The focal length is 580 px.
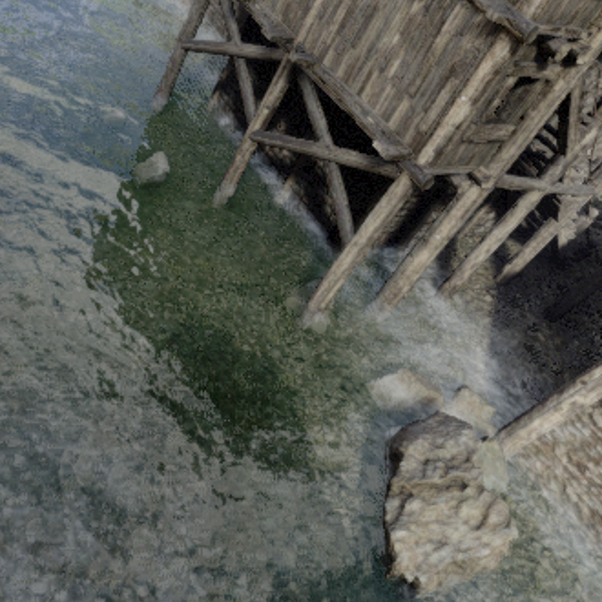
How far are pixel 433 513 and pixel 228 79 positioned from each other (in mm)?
15240

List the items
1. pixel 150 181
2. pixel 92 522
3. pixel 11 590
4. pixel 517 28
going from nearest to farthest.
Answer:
pixel 11 590 → pixel 92 522 → pixel 517 28 → pixel 150 181

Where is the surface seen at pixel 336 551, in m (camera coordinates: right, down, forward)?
(0.54, 4.36, 10.28)

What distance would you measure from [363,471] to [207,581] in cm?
414

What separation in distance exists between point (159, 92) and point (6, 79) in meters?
4.70

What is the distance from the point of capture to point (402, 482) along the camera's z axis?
1034cm

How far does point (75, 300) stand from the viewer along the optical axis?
1160cm

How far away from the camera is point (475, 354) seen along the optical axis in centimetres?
1593

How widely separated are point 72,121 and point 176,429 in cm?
1057

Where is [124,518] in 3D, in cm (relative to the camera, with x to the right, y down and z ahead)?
(-281, 346, 881)

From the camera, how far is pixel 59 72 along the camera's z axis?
1779 cm

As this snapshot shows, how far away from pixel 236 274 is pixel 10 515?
8.13 metres

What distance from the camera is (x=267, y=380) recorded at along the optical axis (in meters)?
12.5

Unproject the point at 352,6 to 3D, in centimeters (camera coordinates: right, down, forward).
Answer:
(98, -623, 1291)

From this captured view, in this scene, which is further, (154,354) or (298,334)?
(298,334)

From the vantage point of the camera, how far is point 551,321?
1785cm

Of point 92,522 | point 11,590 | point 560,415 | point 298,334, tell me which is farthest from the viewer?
point 298,334

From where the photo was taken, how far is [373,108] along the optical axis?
12713 millimetres

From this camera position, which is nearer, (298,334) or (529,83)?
(529,83)

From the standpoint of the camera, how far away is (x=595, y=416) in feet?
41.2

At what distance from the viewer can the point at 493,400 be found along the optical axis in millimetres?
14930

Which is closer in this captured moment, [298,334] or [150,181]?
[298,334]

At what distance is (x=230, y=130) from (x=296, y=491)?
1302cm
